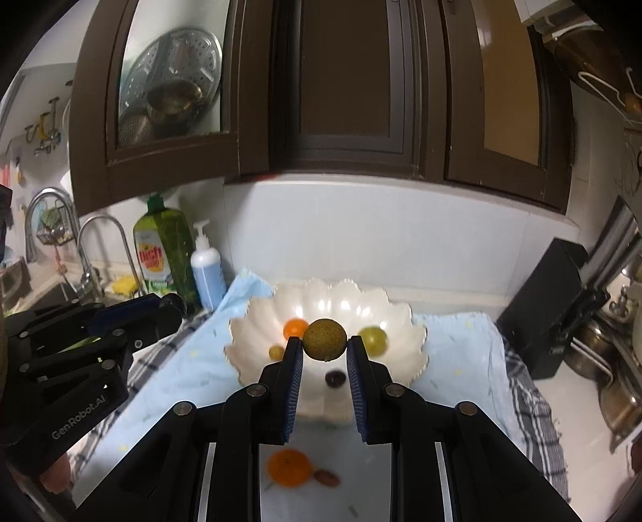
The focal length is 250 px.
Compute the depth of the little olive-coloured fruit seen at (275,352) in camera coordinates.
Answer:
352 mm
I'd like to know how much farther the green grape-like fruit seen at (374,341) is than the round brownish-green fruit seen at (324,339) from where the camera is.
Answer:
234 mm
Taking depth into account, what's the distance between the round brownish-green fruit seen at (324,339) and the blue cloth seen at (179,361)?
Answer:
345 mm
